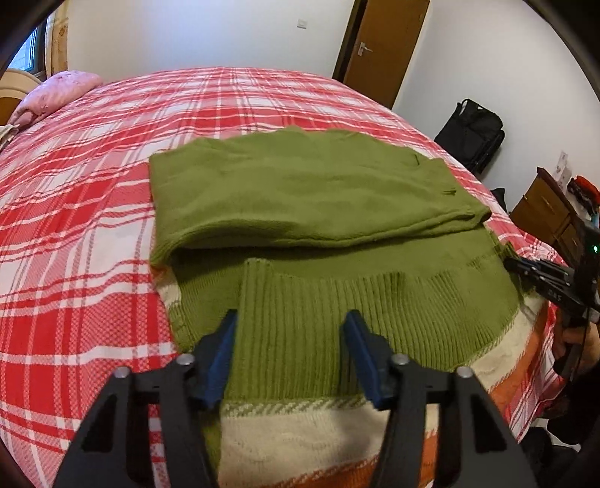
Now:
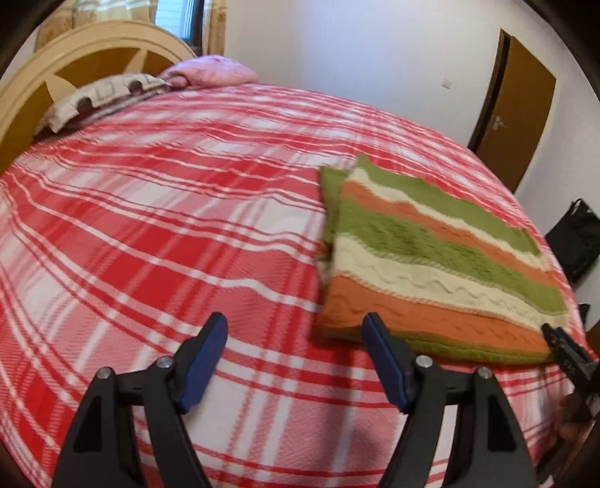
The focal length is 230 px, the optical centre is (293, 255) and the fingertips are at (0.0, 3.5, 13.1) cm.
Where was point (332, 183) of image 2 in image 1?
[159, 172]
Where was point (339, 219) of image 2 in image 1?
[167, 215]
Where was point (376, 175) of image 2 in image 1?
[213, 141]
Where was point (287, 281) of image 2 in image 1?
[134, 327]
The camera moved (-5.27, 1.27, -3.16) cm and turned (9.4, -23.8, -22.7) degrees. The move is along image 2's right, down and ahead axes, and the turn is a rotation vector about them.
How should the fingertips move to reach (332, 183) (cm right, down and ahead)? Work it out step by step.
In image 1: (159, 172)
Lens distortion: too large to triangulate
Depth by eye ≈ 24.6 cm
Right of the camera ≈ 4.4 cm
Down from the camera ≈ -8.1 cm
Offset = (right, down, depth) - fingertips = (4.4, -8.1, 24.6) - (0.0, 3.5, 13.1) = (4.4, -11.6, 11.5) cm
Between the fingers? no
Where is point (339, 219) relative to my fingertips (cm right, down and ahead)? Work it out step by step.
In image 1: (167, 215)
Lens distortion: too large to triangulate
Depth by eye ≈ 18.2 cm
Right of the camera ≈ 3.8 cm
Down from the camera ≈ -2.9 cm
Offset = (right, down, depth) - fingertips = (3.8, -2.9, 18.2) - (0.0, 3.5, 13.1) = (3.8, -6.4, 5.1) cm
Between the fingers? no
